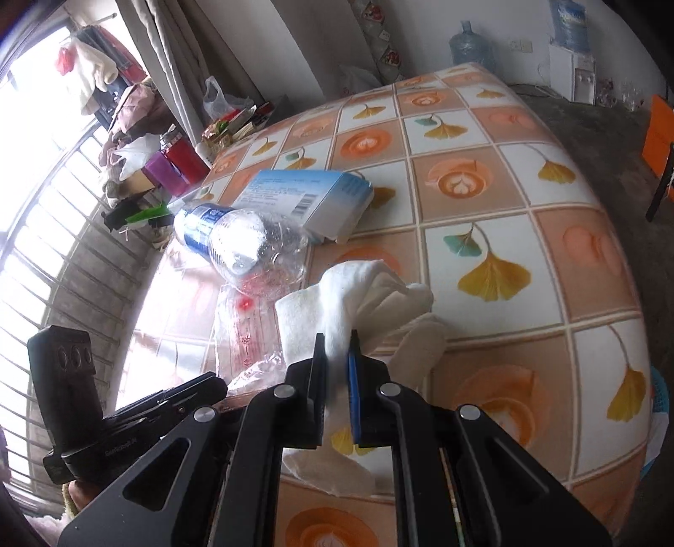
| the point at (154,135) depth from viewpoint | 33.7 in |
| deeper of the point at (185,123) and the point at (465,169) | the point at (185,123) |
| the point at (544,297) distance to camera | 5.2 in |
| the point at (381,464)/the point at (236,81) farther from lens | the point at (236,81) |
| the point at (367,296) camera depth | 4.9 in |
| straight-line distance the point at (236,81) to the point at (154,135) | 18.2 in |
